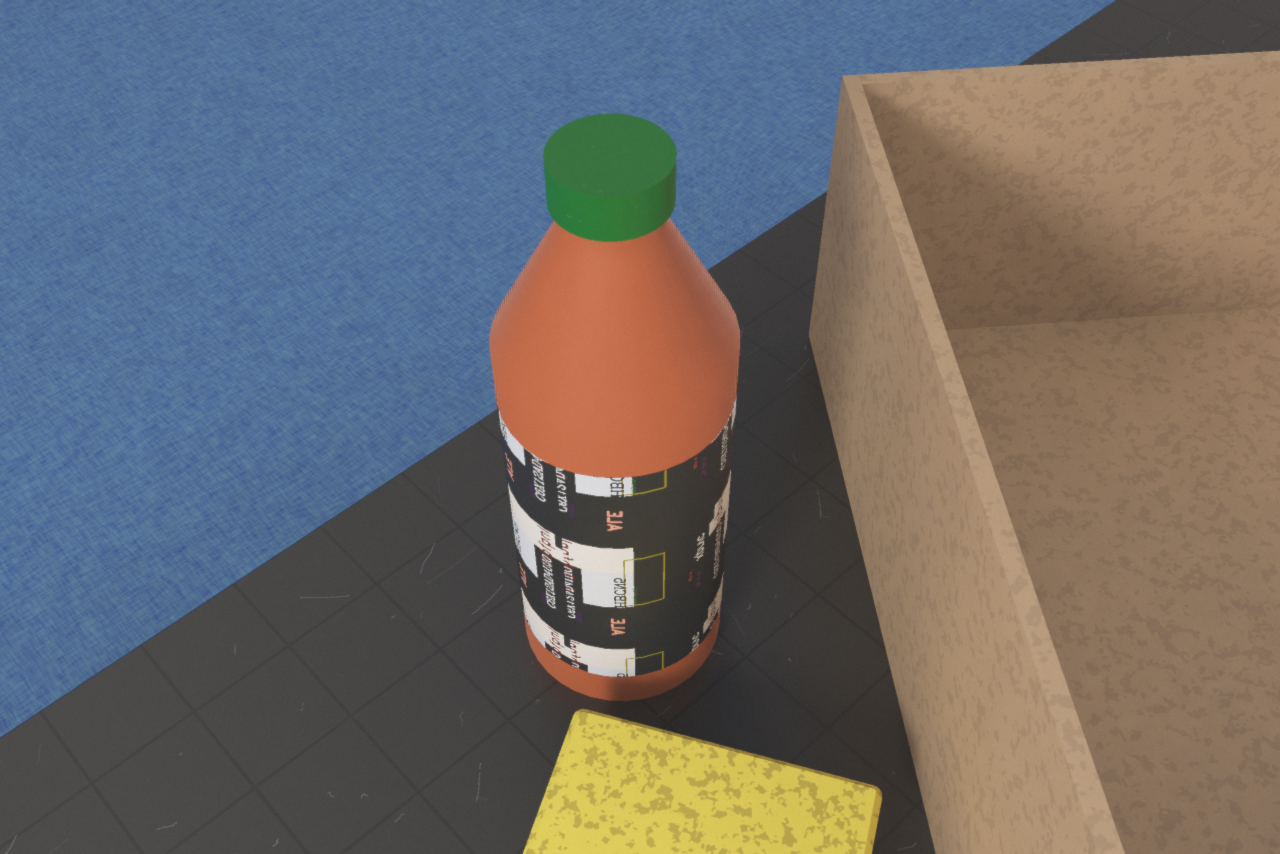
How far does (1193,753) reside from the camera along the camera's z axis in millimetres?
401

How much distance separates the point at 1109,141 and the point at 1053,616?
16.5cm

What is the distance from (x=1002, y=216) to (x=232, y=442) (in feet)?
3.412

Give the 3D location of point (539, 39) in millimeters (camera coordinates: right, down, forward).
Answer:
(-140, -538, 1835)

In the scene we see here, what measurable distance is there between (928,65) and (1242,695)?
150.4 centimetres

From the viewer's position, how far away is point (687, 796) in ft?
1.206

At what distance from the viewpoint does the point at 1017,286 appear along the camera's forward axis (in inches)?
19.93

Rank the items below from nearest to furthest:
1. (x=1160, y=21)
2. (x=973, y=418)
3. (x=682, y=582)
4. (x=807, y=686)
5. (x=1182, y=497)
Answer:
1. (x=973, y=418)
2. (x=682, y=582)
3. (x=807, y=686)
4. (x=1182, y=497)
5. (x=1160, y=21)

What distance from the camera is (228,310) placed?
1.484m

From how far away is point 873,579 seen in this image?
17.32 inches

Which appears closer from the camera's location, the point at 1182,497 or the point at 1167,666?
the point at 1167,666

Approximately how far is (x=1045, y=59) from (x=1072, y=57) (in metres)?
0.014

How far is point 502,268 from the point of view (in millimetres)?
1528

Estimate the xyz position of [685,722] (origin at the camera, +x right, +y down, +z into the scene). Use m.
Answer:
(0.014, 0.092, 0.412)

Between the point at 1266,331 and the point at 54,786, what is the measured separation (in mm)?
463

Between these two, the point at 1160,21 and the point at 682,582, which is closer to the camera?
the point at 682,582

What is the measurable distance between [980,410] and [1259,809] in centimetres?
16.7

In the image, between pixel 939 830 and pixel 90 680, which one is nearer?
pixel 939 830

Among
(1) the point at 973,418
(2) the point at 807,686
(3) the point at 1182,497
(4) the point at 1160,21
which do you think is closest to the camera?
(1) the point at 973,418

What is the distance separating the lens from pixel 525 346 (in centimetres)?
32.1

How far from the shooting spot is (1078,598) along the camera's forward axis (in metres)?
0.438

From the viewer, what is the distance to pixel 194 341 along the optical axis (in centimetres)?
145.2

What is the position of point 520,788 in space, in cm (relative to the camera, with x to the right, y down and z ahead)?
(-3.6, 10.9, 39.8)
